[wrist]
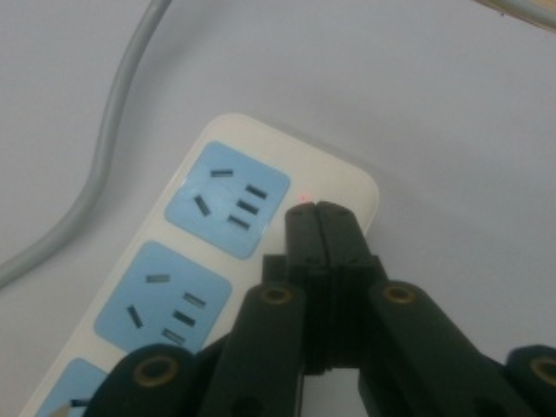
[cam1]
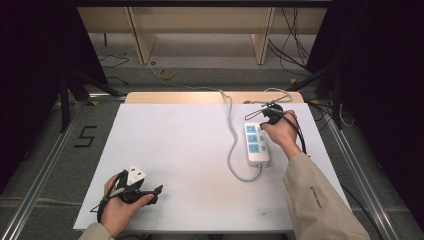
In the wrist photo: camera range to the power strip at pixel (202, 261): 5 in
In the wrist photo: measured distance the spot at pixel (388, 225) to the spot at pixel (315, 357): 4 in
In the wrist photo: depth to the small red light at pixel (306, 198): 5 in
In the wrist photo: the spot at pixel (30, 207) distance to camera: 6 in
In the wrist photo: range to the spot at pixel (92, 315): 5 in
